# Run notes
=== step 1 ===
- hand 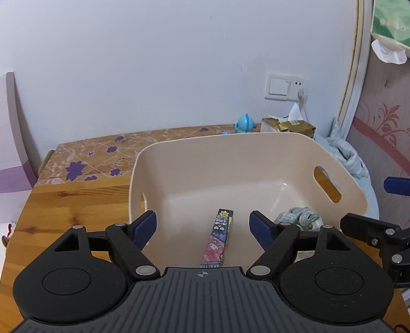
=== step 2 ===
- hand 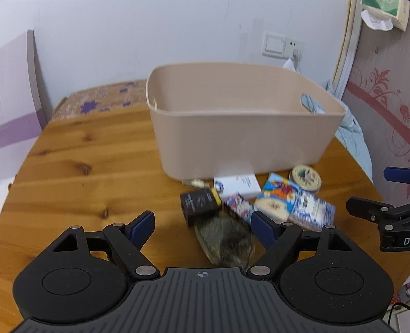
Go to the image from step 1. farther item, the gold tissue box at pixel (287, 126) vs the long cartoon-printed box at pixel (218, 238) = The gold tissue box.
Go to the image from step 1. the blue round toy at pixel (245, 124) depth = 49.6 cm.
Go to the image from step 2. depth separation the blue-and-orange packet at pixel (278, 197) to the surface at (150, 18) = 20.1 cm.
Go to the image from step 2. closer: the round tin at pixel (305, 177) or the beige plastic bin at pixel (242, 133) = The beige plastic bin.
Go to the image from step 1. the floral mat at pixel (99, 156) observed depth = 45.6 cm.
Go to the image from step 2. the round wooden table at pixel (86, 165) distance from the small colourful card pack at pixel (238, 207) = 26.0 cm.
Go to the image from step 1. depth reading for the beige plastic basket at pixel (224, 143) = 31.1 cm.
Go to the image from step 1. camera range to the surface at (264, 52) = 47.9 cm.
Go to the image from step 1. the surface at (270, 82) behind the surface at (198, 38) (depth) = 11.1 cm.
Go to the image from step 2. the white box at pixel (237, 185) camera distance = 26.2 cm.
